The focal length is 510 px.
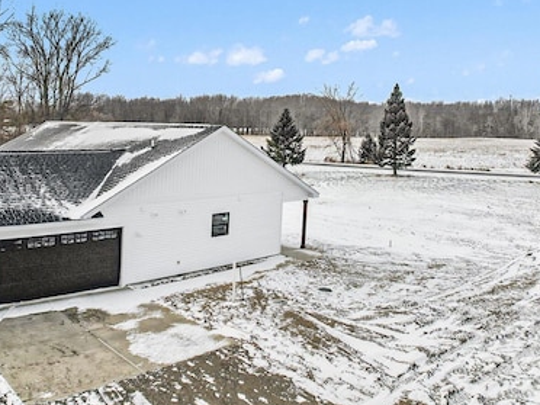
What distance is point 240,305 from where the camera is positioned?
12.1 m

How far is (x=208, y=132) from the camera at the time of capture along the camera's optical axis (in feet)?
46.5

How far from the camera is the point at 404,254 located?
17337 mm

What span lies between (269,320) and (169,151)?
538 cm

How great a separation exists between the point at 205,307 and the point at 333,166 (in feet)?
118

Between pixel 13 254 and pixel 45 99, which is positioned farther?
pixel 45 99

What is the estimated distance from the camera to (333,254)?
17.1 meters

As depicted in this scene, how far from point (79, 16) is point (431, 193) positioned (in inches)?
1178

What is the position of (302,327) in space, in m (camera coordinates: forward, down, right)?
(11.00, 2.57, 0.69)

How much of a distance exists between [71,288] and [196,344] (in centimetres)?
415

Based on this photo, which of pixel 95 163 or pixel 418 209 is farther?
pixel 418 209

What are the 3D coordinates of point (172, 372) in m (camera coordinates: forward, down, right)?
(8.87, 2.79, -1.63)

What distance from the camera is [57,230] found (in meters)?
11.8

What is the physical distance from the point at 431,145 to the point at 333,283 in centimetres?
5694

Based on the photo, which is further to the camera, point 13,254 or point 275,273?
point 275,273

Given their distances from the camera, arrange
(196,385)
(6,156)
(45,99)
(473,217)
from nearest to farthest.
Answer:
(196,385) < (6,156) < (473,217) < (45,99)

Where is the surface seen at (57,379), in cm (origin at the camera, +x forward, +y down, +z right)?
(853, 279, -339)

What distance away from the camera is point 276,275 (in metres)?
14.6

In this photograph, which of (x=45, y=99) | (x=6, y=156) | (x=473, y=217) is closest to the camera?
(x=6, y=156)

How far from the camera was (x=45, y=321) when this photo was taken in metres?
10.9

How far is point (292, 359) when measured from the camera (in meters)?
9.54

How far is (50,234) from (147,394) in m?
5.22

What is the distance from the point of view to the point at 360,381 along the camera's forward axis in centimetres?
892
